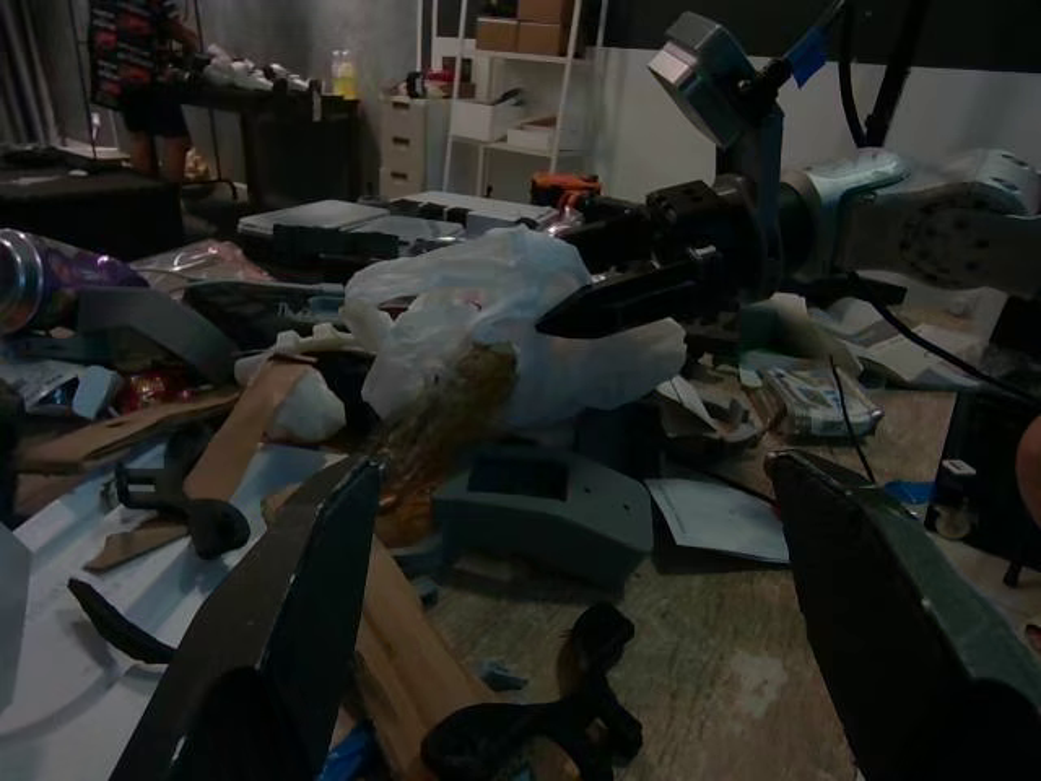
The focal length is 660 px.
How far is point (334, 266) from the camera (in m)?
0.601
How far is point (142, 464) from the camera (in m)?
0.322
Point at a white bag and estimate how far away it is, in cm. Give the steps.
Position in the image: (482, 292)
Opposite edges: (491, 235), (538, 425)
Size in the image = √((538 − 491)² + (425 − 235)²) = 196 px
Real size ≈ 9.9 cm
Depth = focal length × real size ÷ size in the image = 660 × 9.9 ÷ 196 = 33.3 cm
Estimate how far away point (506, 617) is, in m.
0.276
